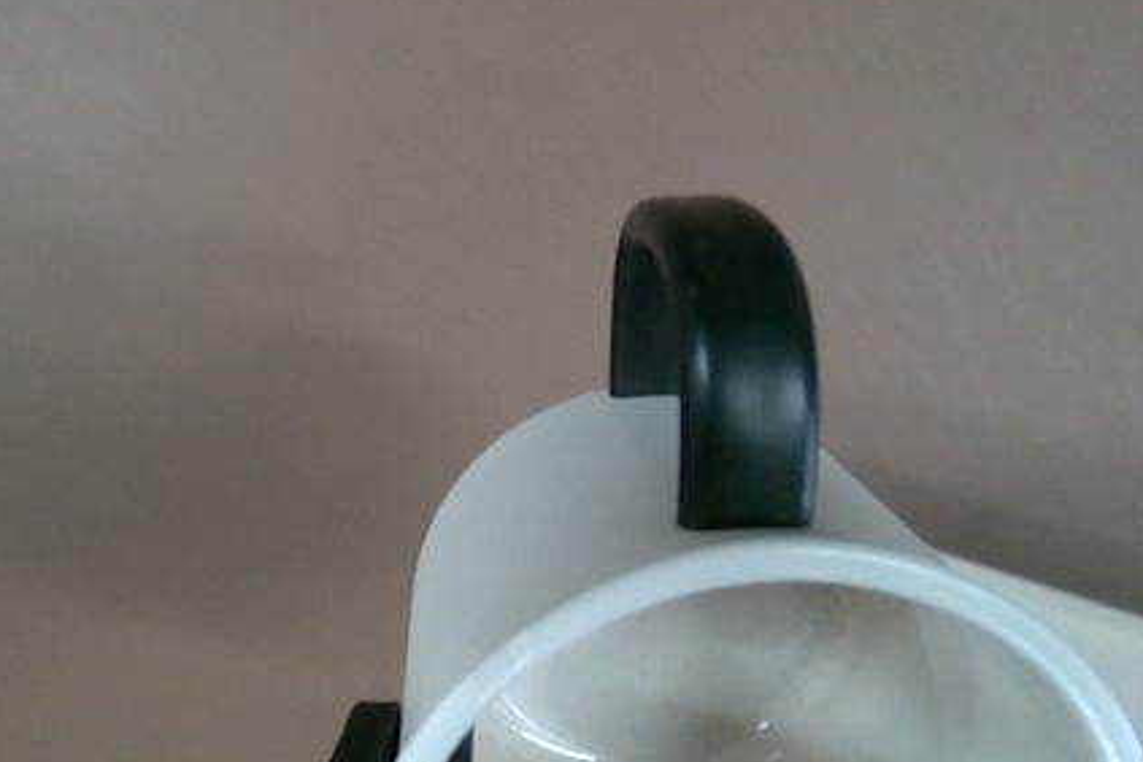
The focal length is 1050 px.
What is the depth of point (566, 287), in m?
0.369
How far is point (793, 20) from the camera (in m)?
0.357
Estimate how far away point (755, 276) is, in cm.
12.7
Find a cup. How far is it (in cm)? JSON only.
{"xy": [801, 706], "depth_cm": 20.4}
